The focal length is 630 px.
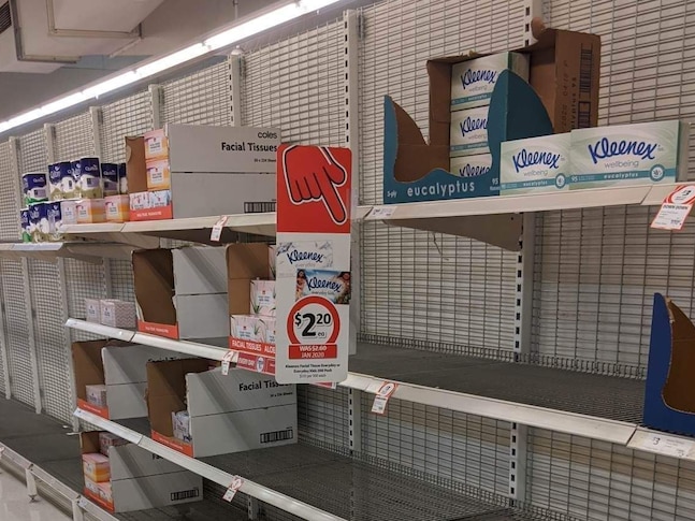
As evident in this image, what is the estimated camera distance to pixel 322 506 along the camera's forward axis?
1.96 m

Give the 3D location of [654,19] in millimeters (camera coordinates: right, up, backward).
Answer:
(771, 606, -1646)

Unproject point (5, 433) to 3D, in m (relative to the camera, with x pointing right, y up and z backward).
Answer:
(-2.43, -1.23, -4.36)

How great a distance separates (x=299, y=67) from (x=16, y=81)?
1066cm

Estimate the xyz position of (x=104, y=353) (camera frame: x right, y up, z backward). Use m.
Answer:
(-1.19, -0.46, -3.04)

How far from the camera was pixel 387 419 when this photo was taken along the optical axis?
2354 mm

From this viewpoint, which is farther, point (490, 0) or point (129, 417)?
point (129, 417)

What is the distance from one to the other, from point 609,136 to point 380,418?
148 centimetres

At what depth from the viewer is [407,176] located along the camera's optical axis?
5.34 ft

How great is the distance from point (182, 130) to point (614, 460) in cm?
182

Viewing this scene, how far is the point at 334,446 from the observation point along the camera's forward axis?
2597 millimetres

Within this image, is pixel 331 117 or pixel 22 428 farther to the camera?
pixel 22 428

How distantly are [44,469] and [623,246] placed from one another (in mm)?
3395

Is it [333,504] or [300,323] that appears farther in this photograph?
[333,504]

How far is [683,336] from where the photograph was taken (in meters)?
1.18

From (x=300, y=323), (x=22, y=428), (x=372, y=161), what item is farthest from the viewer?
(x=22, y=428)

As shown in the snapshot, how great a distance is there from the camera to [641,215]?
5.52 ft

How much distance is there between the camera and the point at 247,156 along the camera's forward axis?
2565mm

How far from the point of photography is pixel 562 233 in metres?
1.83

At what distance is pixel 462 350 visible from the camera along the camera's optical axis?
6.95 ft

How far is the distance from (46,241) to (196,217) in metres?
1.45

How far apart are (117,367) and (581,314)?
2213 mm

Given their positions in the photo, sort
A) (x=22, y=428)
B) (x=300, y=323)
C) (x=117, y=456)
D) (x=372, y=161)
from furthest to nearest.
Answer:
(x=22, y=428) → (x=117, y=456) → (x=372, y=161) → (x=300, y=323)
